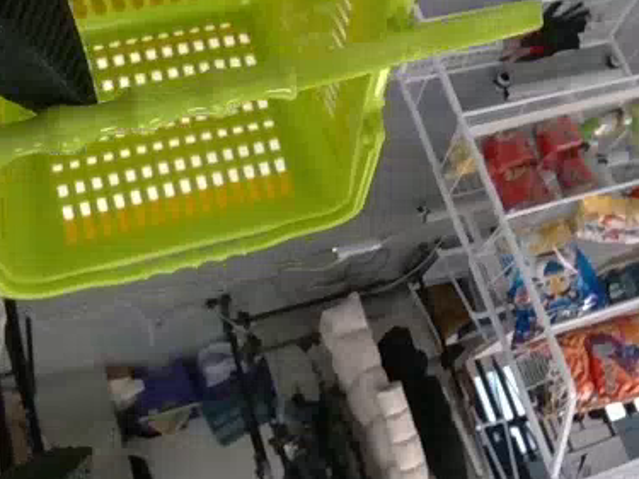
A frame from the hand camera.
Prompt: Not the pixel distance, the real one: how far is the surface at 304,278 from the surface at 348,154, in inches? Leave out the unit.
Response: 124.2

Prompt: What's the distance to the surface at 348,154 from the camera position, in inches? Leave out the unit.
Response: 17.5

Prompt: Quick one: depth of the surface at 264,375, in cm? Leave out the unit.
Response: 387.2

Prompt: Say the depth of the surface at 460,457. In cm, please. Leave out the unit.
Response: 324.9

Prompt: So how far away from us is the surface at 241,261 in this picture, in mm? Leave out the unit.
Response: 3171

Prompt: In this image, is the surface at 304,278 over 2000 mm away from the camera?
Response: yes

